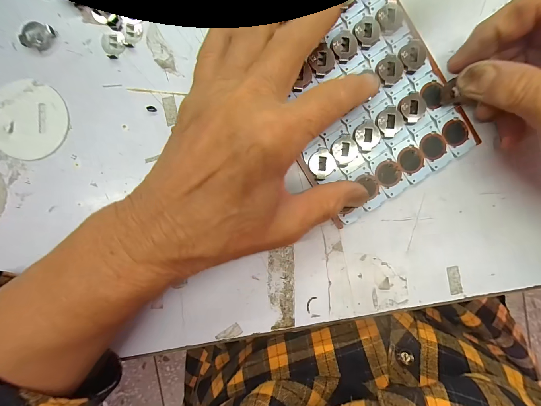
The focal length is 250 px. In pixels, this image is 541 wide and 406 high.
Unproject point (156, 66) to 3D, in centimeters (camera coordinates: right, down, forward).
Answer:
(-7.9, -9.5, 17.1)

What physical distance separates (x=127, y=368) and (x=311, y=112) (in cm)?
118.6

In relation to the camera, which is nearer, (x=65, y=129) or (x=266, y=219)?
(x=266, y=219)

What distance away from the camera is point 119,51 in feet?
0.558

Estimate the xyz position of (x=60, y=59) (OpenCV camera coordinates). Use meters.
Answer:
(-0.145, -0.099, 0.170)

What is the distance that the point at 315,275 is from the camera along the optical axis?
17.7 cm

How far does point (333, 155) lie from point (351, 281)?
3.55 inches

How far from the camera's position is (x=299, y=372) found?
0.201 meters

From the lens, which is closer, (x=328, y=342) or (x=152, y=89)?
(x=152, y=89)

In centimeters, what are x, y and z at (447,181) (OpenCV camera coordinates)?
(12.6, -1.5, 17.5)

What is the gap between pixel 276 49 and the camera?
124 millimetres

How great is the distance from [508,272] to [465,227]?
0.045m

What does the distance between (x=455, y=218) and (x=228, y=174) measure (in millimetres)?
165

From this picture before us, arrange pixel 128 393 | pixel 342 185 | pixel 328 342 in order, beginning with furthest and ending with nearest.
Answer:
1. pixel 128 393
2. pixel 328 342
3. pixel 342 185

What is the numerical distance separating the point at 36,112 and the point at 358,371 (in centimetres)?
30.1

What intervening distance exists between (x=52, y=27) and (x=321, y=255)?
0.243m

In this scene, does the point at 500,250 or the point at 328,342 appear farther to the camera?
the point at 328,342

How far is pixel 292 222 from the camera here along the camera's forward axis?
0.445 ft

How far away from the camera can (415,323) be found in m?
0.212

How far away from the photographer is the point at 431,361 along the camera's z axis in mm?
192

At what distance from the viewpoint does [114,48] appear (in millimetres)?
170

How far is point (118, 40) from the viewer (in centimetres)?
17.0

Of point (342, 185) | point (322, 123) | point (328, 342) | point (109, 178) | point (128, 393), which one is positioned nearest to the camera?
point (322, 123)
